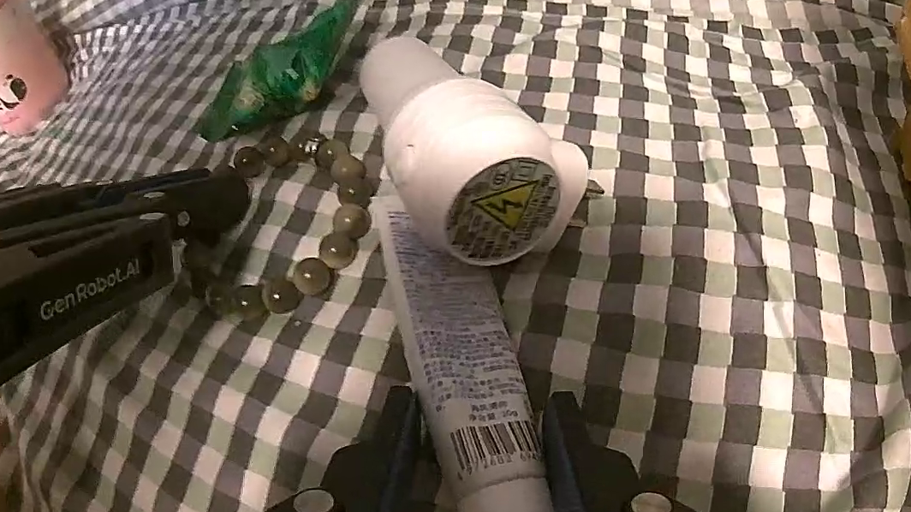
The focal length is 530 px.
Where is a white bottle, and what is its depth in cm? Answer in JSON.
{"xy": [489, 189], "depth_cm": 11.4}
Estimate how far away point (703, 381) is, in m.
0.123
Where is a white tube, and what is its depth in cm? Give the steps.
Position in the image: (465, 371)
Edges: (418, 393), (517, 361)
Size in the image = √((517 - 418)² + (393 - 361)²) = 104 px
Physical size ≈ 2.4 cm
Distance from the camera = focal length · physical size / size in the image = 530 · 2.4 / 104 = 12.2 cm
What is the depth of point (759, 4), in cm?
19.6
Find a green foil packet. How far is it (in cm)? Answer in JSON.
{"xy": [284, 77], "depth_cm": 19.1}
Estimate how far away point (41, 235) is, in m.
0.098
